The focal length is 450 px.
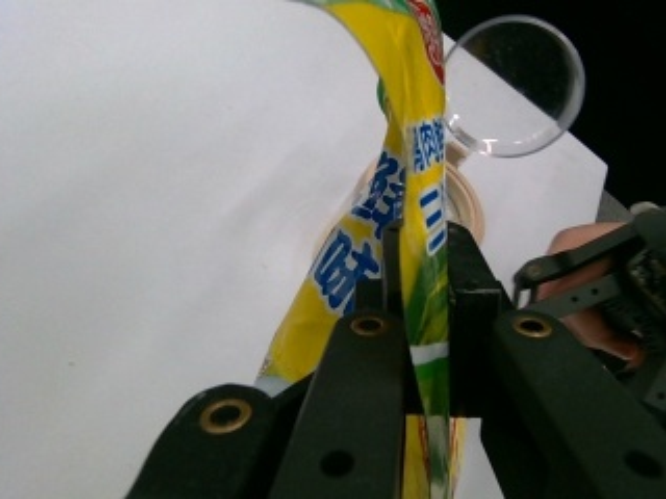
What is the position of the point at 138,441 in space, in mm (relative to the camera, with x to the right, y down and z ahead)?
(-99, 98, 240)

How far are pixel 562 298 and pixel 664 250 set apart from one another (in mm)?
44

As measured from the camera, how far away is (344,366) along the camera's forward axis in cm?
6.7

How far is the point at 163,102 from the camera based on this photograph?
0.337 m

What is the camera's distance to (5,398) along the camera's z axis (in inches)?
9.09

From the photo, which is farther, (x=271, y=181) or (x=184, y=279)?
(x=271, y=181)

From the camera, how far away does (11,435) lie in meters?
0.225

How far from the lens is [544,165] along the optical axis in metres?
0.467

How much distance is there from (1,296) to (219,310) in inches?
4.27

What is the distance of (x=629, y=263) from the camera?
18.8 centimetres

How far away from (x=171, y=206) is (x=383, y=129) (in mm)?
198

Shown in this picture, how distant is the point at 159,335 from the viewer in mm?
266

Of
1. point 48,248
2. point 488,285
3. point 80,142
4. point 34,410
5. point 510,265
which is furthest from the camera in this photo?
point 510,265

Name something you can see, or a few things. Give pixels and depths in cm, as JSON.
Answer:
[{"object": "dome", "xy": [513, 84], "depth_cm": 25.3}]

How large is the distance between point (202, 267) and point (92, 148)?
10.5 cm

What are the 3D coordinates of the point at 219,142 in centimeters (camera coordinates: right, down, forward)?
(-8.2, -7.8, 33.9)

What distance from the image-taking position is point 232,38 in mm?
390

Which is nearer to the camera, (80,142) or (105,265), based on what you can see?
(105,265)
